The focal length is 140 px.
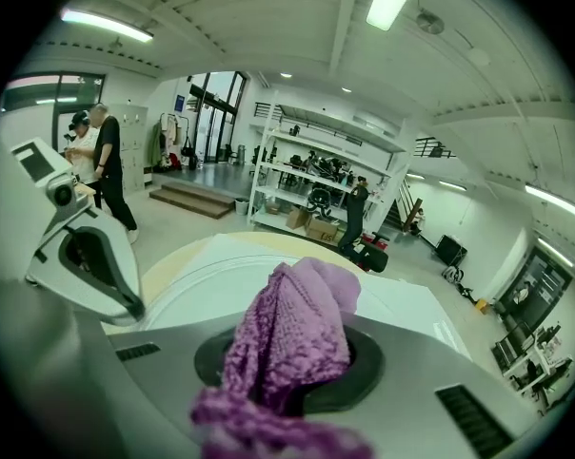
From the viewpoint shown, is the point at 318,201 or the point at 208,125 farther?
the point at 208,125

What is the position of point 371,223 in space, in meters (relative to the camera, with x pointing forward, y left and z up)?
(2.237, -1.436, 0.107)

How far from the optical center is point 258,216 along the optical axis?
238.2 cm

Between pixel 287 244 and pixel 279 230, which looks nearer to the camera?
pixel 287 244

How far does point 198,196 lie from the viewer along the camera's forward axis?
8.361 feet

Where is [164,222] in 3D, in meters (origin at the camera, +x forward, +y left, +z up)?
(1.864, 1.925, 0.121)

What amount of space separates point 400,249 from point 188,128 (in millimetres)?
7056

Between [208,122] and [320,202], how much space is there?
18.917 feet

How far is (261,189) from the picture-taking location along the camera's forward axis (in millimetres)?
2063

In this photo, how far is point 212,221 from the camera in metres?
2.212

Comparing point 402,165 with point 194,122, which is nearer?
point 402,165

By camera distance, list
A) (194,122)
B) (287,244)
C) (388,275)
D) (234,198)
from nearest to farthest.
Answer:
(287,244) < (388,275) < (234,198) < (194,122)

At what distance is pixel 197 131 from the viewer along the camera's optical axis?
13.750 feet

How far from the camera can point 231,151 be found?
6.721 meters

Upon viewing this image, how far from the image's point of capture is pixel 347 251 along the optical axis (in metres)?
1.566

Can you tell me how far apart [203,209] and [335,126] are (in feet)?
8.273

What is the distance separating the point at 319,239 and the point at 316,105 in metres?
7.276

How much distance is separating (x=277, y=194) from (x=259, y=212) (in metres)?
0.618

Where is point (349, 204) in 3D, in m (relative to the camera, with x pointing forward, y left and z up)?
(1.456, -0.667, 0.269)

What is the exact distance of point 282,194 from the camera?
2042mm

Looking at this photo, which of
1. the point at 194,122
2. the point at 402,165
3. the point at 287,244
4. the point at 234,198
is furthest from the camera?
the point at 194,122

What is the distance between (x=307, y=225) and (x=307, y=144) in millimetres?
1175

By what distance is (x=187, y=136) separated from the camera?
3527mm
